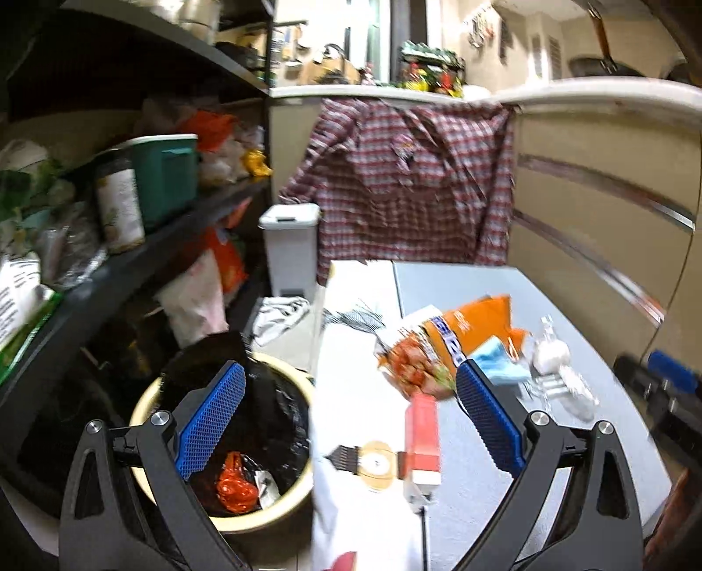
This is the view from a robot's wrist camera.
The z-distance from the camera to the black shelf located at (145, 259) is thirty centimetres.
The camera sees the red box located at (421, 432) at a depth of twenty-three centimetres.
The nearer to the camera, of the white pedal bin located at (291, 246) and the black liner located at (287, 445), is the black liner.
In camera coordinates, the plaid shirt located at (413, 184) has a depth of ninety-six centimetres.
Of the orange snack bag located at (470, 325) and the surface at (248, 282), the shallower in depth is the orange snack bag located at (470, 325).
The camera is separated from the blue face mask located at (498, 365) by thirty centimetres.
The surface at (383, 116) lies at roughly ninety centimetres from the camera.
